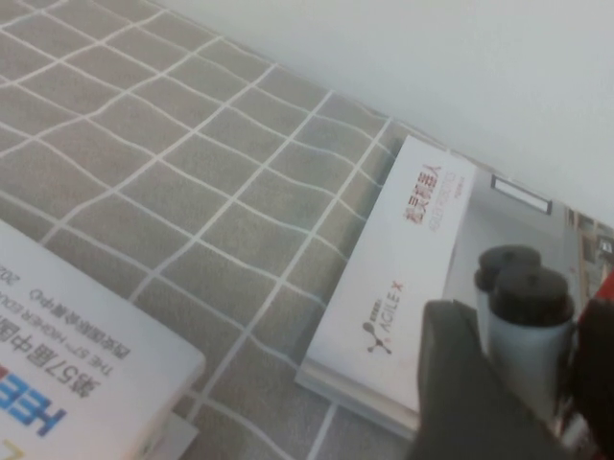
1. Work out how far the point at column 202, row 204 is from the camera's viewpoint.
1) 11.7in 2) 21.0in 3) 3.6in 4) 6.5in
1
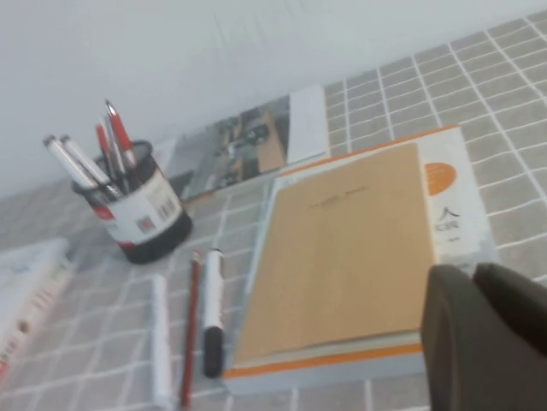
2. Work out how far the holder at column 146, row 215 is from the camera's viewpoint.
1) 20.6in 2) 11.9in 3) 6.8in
1
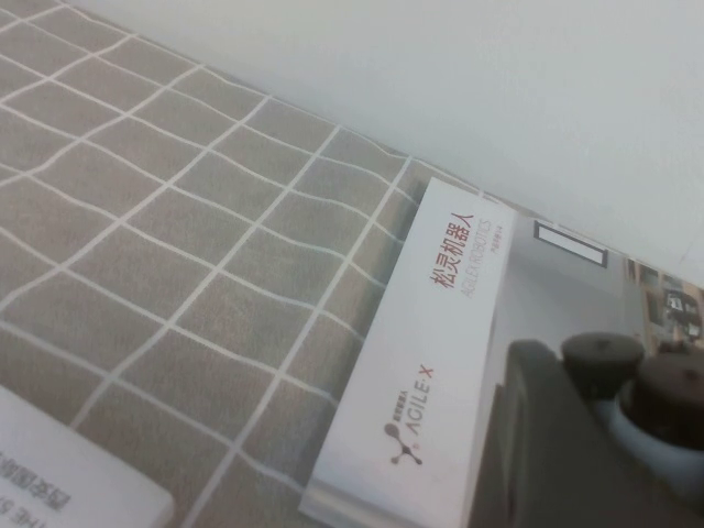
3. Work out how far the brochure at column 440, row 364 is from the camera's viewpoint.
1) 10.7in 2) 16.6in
1
